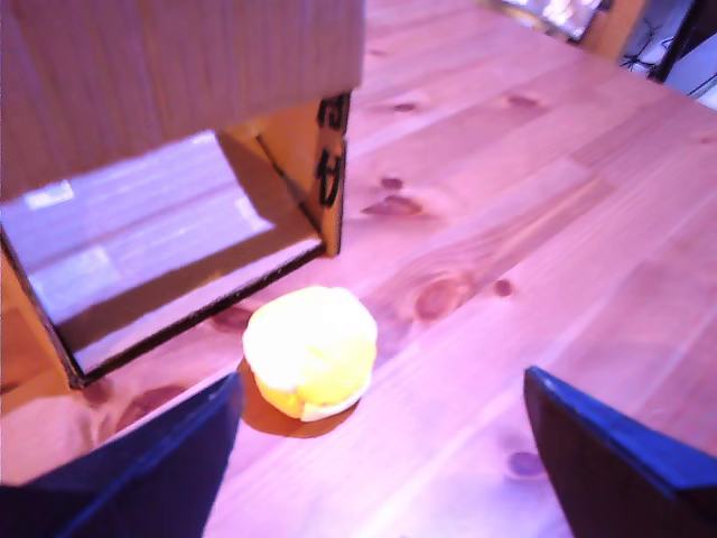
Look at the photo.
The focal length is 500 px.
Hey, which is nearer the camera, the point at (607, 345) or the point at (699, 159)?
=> point at (607, 345)
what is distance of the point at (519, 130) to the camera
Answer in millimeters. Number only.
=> 409
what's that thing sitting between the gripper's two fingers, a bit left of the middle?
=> it's a roundish, bright yellow and white object that looks like a small soft ball.
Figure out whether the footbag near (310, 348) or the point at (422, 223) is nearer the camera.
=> footbag near (310, 348)
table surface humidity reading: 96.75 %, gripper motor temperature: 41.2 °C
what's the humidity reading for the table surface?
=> the table surface humidity reading is 96.75 %.
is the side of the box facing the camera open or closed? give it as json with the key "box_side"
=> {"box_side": "open"}
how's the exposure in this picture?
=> it's quite bright, with some spots blown out to white and a pinkish-purple tint overall.
